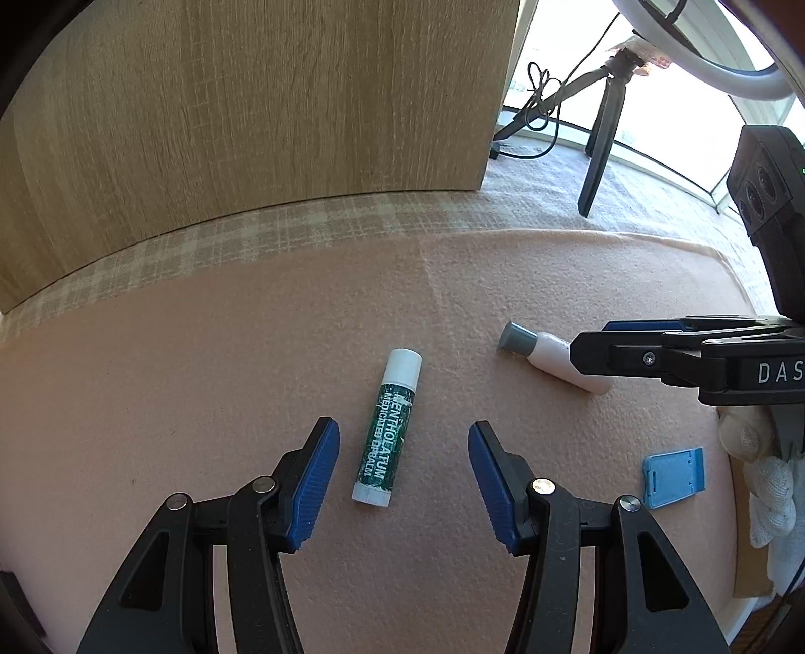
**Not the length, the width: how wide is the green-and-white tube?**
1.5 cm.

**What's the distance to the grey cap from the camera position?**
15.7 cm.

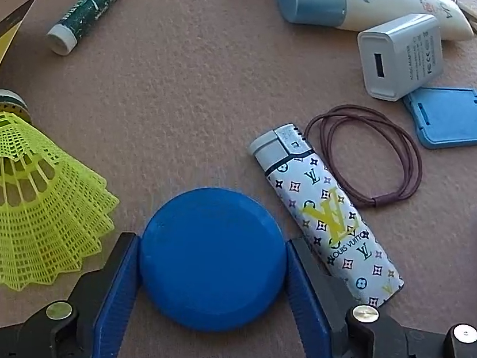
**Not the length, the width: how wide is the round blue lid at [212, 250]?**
4.8 cm.

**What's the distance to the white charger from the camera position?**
14.6 cm.

